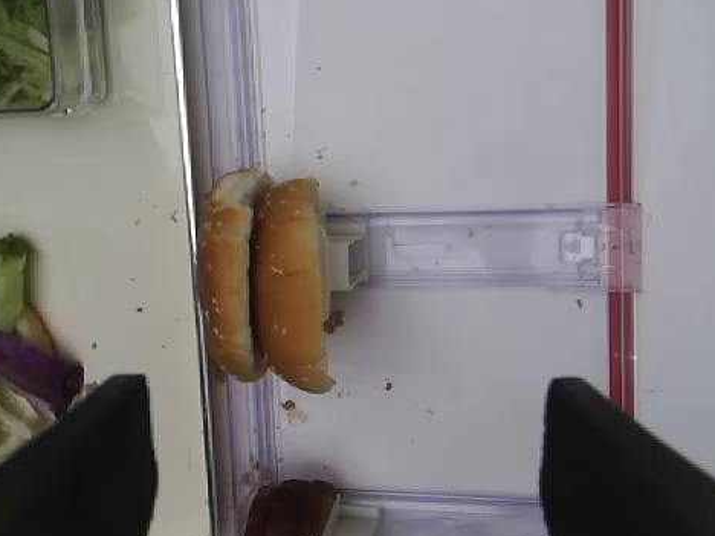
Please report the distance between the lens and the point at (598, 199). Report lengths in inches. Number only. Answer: 12.6
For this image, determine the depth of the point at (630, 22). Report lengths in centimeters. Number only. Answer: 30.6
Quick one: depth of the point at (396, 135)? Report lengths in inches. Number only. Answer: 13.0
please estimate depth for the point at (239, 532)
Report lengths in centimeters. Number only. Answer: 37.7
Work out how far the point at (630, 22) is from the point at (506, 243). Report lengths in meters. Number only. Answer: 0.105
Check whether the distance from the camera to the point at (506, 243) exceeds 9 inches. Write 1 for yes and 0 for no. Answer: 1
